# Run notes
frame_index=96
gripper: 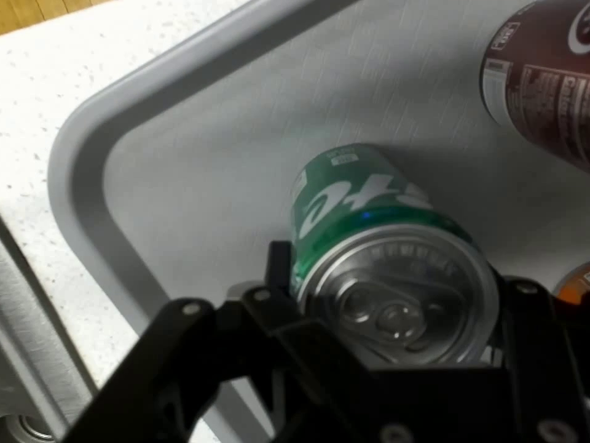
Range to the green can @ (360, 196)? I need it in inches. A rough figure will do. 6 inches
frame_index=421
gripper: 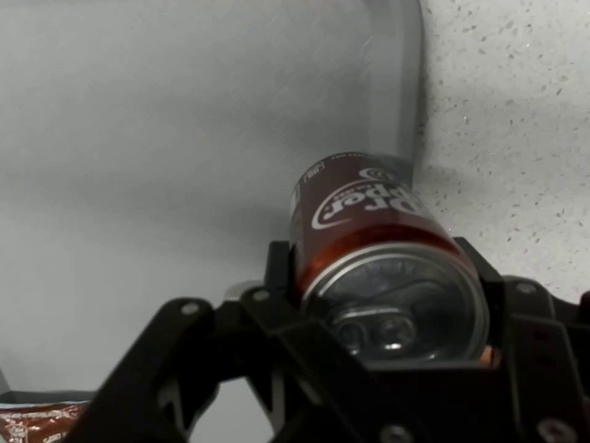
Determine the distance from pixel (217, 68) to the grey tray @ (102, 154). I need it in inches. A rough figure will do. 3 inches
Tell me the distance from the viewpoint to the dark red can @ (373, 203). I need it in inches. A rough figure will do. 6 inches
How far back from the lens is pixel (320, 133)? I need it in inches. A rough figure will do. 9 inches
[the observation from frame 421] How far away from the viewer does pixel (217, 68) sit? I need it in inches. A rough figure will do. 9 inches
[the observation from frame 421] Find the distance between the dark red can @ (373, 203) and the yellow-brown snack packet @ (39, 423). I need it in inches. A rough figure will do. 12 inches
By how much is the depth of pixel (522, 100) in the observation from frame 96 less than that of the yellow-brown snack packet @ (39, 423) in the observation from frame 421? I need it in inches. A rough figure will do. 6 inches
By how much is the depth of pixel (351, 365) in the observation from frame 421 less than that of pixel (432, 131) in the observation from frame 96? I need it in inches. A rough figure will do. 5 inches
